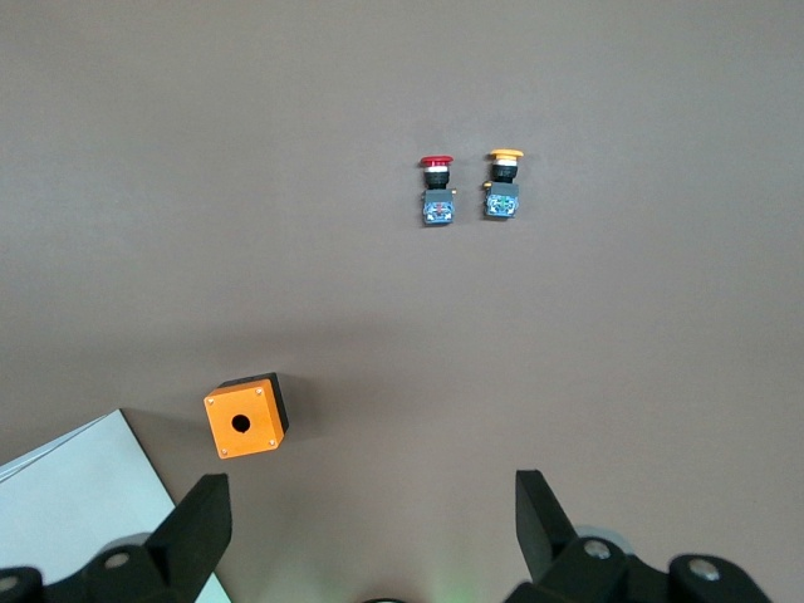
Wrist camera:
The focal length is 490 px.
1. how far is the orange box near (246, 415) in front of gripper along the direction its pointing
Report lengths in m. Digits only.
0.394
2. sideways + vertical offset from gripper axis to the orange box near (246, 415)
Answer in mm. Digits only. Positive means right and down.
[-170, 117]
